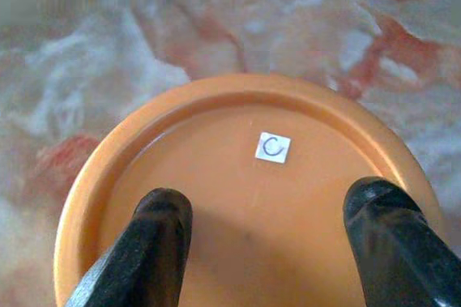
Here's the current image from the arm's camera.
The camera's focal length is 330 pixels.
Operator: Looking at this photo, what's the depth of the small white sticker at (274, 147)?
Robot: 12.4 cm
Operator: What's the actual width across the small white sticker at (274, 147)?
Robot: 1.2 cm
